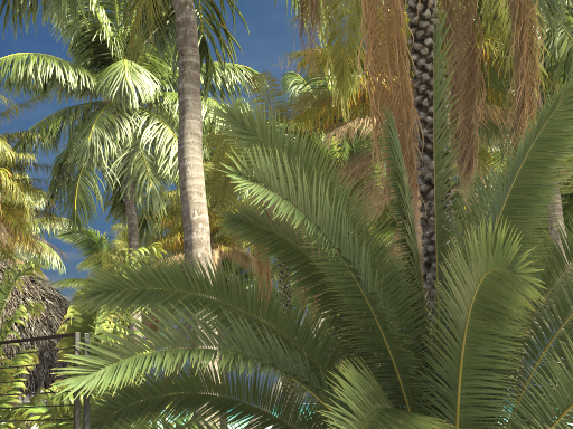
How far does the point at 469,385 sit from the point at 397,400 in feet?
2.57

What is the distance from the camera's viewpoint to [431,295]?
8815mm

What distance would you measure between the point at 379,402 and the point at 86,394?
59.4 inches

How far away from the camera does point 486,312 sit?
5.18 m

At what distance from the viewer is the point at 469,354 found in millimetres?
5528

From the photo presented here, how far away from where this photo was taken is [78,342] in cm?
513

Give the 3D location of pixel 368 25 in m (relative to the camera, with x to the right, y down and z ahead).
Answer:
(0.71, -1.63, 8.49)

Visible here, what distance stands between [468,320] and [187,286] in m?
2.11

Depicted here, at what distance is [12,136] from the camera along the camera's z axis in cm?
3078

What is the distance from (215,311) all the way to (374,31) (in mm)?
3152

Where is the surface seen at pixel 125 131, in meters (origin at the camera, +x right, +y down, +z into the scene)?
(-5.05, -2.63, 31.35)

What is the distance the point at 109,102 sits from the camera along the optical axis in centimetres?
3159

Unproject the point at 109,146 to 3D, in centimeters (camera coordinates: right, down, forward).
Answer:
(-539, -206, 3030)

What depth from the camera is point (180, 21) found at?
14.3 m

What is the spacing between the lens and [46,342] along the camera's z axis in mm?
23280

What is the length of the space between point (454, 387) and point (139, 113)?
27.6m

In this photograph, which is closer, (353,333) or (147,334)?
(147,334)

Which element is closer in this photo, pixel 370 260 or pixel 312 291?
pixel 370 260

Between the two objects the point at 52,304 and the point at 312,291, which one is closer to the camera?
the point at 312,291

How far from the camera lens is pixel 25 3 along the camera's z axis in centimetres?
1553

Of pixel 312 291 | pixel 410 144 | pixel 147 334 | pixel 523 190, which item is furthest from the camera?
pixel 410 144

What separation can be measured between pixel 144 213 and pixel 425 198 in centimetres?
2481

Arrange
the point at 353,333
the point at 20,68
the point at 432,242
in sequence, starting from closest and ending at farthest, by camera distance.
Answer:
1. the point at 353,333
2. the point at 432,242
3. the point at 20,68
